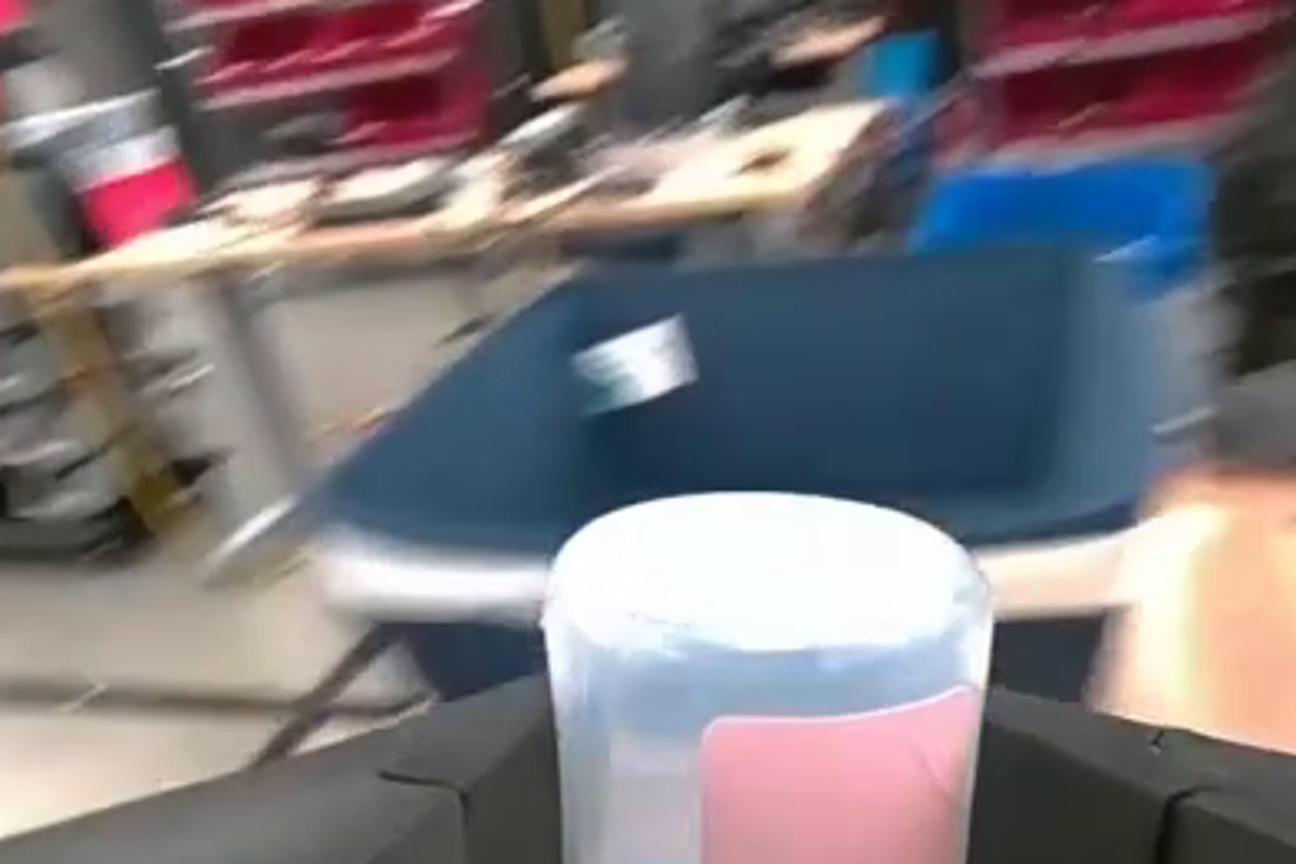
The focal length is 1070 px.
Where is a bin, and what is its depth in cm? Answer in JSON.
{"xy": [918, 384], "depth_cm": 55.1}
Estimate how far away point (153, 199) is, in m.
2.379
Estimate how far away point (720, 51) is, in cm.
221.7
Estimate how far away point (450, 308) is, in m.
3.652
